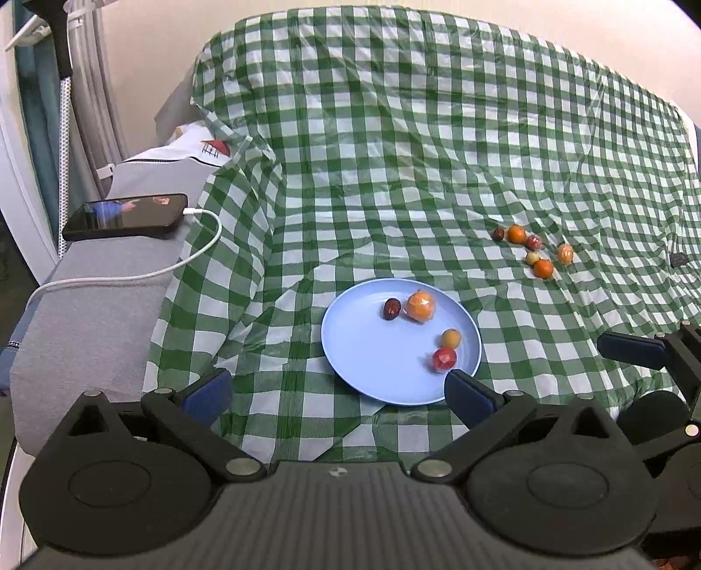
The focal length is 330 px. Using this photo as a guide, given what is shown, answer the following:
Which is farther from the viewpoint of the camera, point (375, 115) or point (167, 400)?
point (375, 115)

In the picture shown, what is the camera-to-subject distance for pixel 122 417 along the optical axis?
0.247 feet

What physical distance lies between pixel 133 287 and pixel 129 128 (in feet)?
2.823

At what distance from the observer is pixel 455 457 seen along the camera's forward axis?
0.062m

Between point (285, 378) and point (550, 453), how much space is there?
1.079ft

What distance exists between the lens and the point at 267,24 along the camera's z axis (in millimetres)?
516

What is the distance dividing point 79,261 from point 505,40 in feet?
3.025

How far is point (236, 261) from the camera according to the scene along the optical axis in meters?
0.399

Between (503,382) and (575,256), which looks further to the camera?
(575,256)

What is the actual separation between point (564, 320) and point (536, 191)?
0.393m

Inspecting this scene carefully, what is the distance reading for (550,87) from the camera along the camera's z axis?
0.577m

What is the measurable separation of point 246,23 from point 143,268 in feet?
2.030

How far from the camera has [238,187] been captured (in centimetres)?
47.9

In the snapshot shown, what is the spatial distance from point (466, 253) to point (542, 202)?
31.4 cm

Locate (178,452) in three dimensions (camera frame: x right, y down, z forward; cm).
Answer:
(-3.5, 3.5, 5.9)

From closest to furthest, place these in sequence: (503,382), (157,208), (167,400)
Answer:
(167,400) → (157,208) → (503,382)

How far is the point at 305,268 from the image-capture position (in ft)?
1.665

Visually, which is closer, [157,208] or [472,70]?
[157,208]

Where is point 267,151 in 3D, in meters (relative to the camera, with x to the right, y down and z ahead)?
(-0.138, -0.269, 0.570)

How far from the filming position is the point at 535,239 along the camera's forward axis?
1.785 feet

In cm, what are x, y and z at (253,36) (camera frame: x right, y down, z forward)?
(-18.7, -54.8, 51.9)

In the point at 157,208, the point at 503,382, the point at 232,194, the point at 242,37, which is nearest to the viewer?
the point at 157,208

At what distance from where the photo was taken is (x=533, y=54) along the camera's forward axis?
1.768ft
